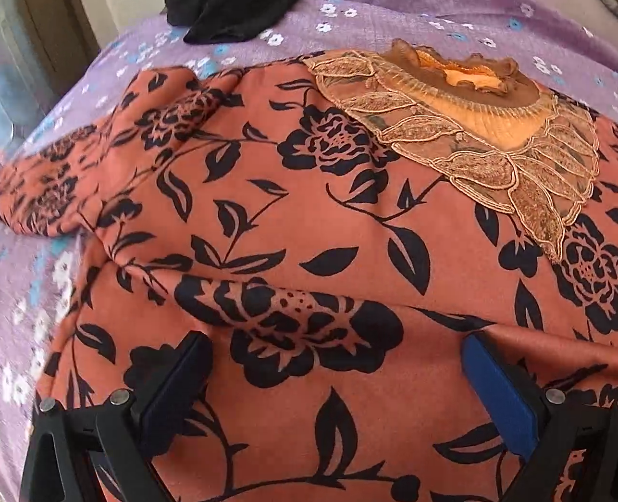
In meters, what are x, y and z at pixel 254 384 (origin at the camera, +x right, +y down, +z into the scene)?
(-0.020, 0.047, 0.096)

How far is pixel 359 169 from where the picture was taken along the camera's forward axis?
145 mm

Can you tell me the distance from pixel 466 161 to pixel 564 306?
3.80 inches

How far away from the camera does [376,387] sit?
0.296ft

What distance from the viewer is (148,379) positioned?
0.248 ft

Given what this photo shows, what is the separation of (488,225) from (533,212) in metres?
0.034

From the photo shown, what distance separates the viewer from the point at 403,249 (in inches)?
4.77

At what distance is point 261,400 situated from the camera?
9.1cm

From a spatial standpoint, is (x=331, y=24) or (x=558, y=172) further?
(x=331, y=24)

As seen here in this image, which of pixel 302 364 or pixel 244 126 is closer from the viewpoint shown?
pixel 302 364

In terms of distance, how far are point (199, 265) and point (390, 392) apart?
0.300ft

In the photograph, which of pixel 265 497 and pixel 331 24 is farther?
pixel 331 24

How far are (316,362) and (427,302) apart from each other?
0.048 m

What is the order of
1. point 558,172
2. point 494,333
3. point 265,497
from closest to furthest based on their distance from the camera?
point 265,497
point 494,333
point 558,172

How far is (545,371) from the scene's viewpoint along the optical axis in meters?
0.082

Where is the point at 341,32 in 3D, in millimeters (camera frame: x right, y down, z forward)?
(33, -257, 277)

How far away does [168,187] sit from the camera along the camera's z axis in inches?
5.69

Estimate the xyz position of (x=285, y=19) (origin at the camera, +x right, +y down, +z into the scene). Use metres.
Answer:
(-0.040, -0.316, 0.313)

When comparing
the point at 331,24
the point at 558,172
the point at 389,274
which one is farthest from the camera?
the point at 331,24

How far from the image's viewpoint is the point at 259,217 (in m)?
0.137

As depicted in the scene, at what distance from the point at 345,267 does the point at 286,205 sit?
0.141ft

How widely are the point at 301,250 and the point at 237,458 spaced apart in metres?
0.086

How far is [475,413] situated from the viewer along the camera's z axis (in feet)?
0.263
